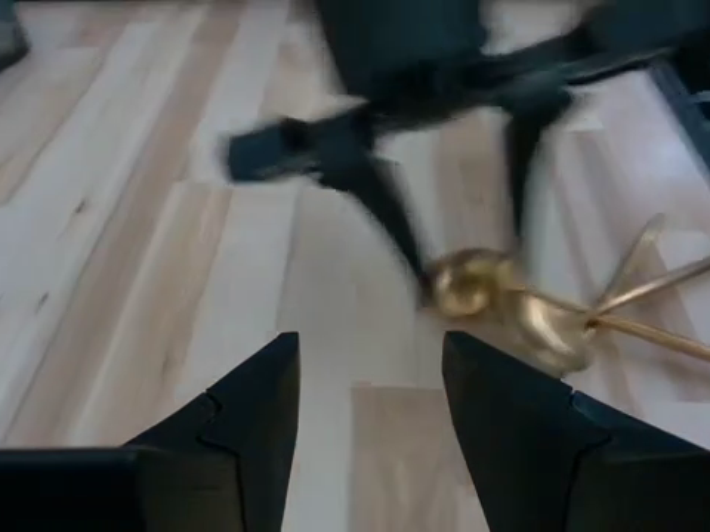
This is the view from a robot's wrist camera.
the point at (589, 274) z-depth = 0.28 m
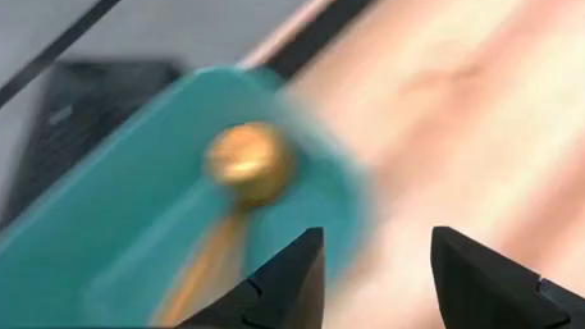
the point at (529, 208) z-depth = 0.25 m
